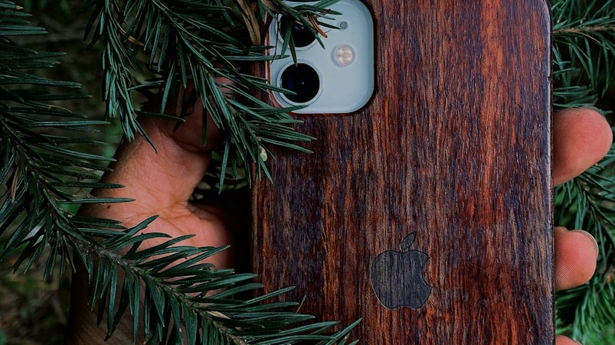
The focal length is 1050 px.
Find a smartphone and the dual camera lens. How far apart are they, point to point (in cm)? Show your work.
Smartphone: pixel (425, 258), depth ≈ 27.0 cm
Dual camera lens: pixel (299, 71), depth ≈ 27.3 cm
Offset in the image plane ≈ 5.9 cm
Depth offset = 27.3 - 27.0 = 0.3 cm
Straight-line distance = √(offset in the image plane² + depth offset²) = √(5.9² + 0.3²) = 5.9 cm
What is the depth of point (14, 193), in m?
0.211
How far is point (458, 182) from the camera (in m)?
0.269
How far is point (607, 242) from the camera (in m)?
0.288
